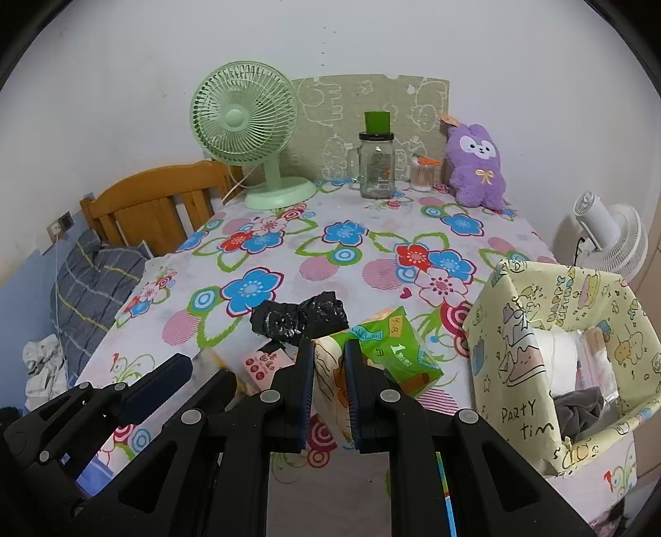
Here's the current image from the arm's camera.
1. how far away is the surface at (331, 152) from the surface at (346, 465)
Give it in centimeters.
The distance is about 64.9 cm.
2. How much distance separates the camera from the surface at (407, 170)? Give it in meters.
It's about 0.586 m away.
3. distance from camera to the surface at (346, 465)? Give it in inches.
I'd estimate 6.2 in.
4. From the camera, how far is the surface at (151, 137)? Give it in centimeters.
The surface at (151, 137) sits about 58.9 cm away.
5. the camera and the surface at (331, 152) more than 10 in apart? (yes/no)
yes
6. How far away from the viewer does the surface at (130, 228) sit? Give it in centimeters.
Depth: 82.2 cm.
